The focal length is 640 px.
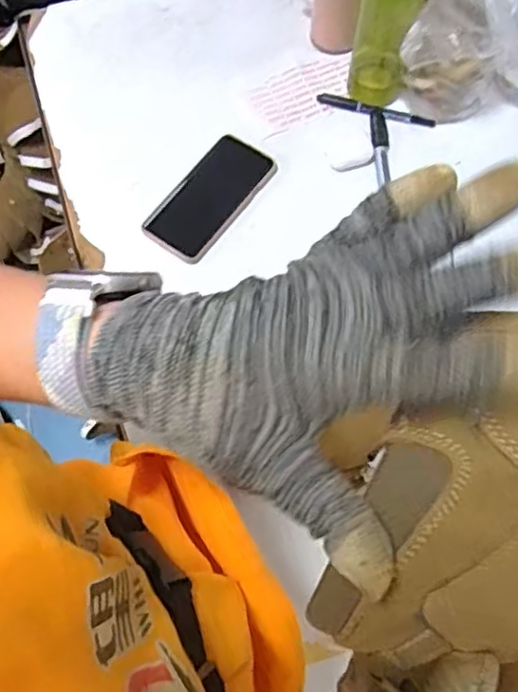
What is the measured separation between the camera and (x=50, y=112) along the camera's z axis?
0.813 meters

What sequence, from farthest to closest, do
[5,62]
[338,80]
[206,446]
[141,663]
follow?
[5,62] → [338,80] → [141,663] → [206,446]

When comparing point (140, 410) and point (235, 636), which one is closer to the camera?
point (140, 410)

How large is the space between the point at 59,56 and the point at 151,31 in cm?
12.6

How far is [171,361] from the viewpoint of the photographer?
24.1 centimetres

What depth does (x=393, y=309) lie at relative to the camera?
22.4cm

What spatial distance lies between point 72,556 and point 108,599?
3.2 cm

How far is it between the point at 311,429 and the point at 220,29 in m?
0.784

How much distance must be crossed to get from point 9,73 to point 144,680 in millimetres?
1512

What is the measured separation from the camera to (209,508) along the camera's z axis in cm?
44.3

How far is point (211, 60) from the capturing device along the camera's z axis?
33.09 inches

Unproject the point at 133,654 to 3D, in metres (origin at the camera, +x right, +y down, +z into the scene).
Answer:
(-0.057, 0.139, 0.279)

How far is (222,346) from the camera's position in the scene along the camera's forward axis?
0.234m

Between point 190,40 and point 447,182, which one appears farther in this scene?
point 190,40

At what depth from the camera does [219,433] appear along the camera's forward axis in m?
0.231

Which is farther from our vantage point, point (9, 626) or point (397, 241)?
point (397, 241)

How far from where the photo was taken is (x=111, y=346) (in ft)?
0.829

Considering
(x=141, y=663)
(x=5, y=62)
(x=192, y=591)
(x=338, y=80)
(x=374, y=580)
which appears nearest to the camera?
(x=374, y=580)

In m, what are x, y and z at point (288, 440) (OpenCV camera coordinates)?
(0.010, 0.035, 0.230)

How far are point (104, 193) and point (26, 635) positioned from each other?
2.025 feet

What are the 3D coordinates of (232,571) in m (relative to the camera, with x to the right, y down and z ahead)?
(-0.018, 0.155, 0.430)

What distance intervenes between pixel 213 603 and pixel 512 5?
752 millimetres

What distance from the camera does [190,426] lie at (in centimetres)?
23.7
